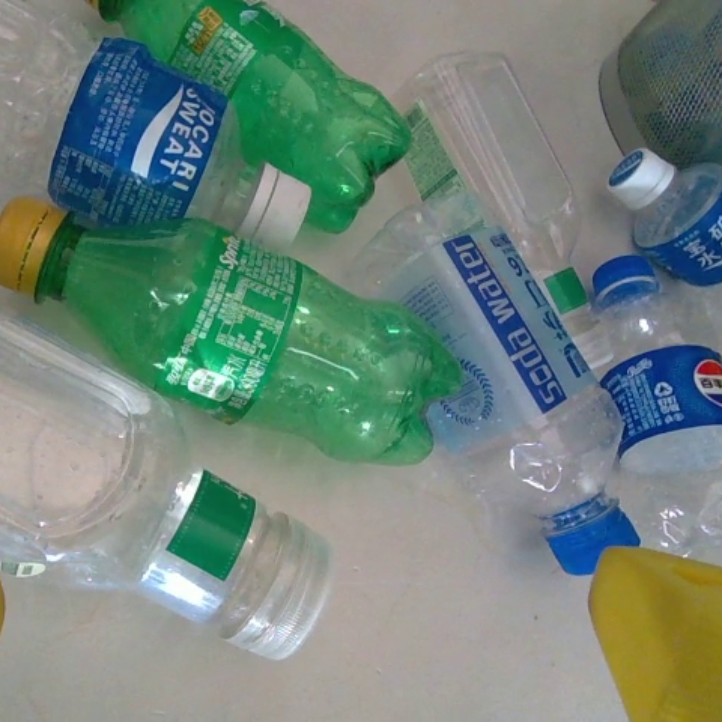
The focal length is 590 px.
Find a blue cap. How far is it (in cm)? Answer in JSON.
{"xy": [576, 548], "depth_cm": 23.0}
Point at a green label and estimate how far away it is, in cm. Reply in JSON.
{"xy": [209, 540], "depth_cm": 16.1}
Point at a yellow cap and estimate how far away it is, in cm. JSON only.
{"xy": [21, 236], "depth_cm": 17.8}
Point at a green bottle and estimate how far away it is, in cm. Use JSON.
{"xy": [229, 327], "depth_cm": 17.8}
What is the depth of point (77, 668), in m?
0.179
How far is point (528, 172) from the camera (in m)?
0.270
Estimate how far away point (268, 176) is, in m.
0.222
